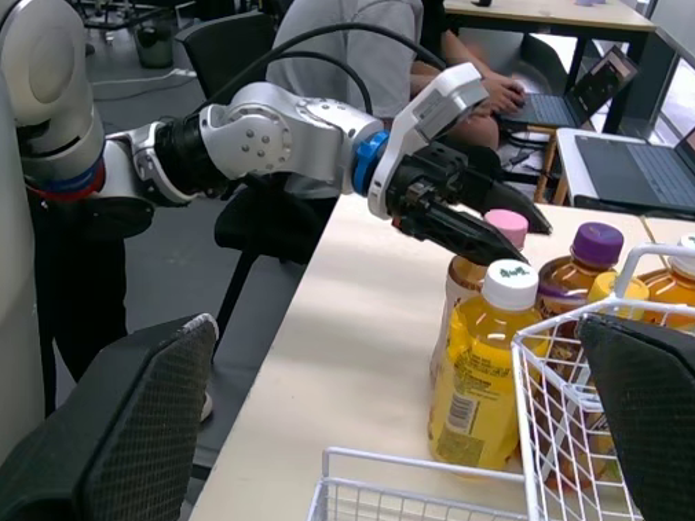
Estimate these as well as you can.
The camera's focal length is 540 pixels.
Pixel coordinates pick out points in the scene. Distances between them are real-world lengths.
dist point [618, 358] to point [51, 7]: 0.338 metres
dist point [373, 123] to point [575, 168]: 0.777 metres
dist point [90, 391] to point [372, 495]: 0.320 metres
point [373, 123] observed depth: 0.406 metres
